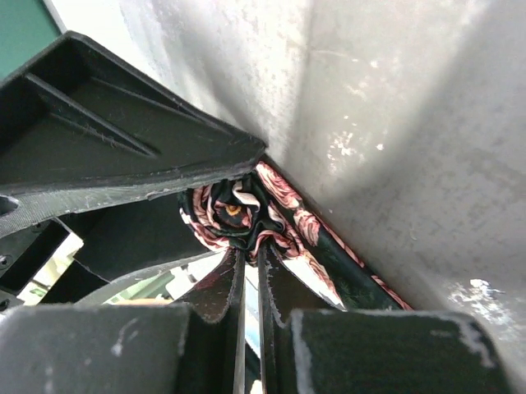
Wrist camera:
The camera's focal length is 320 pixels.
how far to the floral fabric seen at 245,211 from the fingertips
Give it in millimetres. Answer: 22 millimetres
